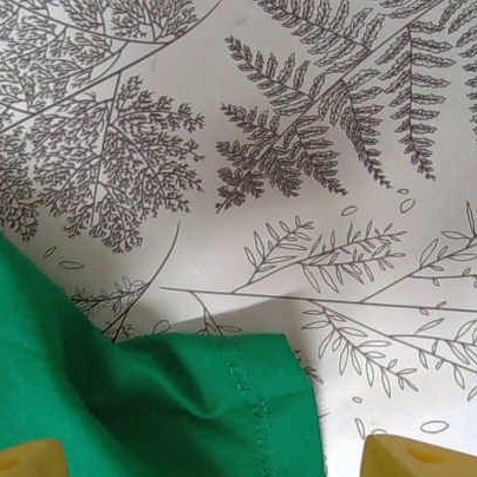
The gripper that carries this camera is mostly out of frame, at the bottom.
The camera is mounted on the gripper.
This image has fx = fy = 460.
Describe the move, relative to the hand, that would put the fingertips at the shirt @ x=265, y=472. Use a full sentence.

I'd say 17 mm to the right, 47 mm down and 39 mm forward.

